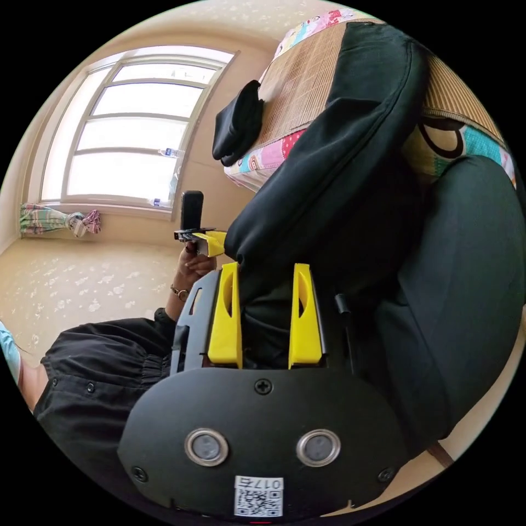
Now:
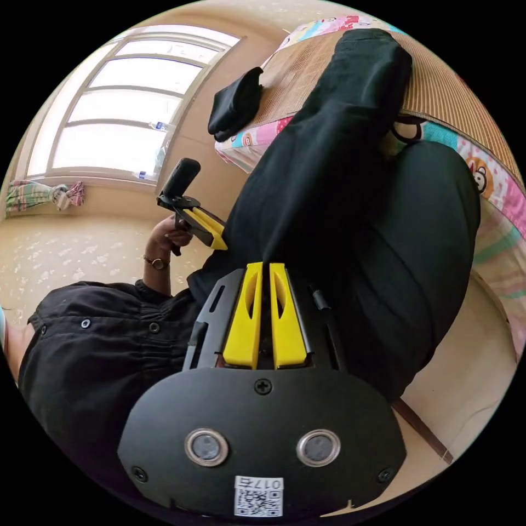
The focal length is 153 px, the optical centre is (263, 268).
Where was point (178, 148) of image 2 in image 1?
[190, 174]
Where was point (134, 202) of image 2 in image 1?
[151, 230]
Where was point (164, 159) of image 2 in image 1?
[177, 185]
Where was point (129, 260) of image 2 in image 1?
[144, 292]
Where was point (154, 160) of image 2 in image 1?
[168, 187]
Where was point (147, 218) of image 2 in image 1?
[164, 246]
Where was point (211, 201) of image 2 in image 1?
[224, 222]
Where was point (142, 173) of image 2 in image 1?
[157, 201]
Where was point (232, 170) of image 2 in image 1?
[244, 192]
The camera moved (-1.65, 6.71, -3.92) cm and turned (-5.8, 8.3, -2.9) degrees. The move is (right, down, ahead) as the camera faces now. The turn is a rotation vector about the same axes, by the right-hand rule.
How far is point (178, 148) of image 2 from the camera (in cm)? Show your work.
Match in image 1: (190, 174)
Lens distortion: too large to triangulate
Depth: about 91.0 cm
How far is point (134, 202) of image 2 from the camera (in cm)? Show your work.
Match in image 1: (151, 230)
Lens distortion: too large to triangulate
Depth: about 95.4 cm
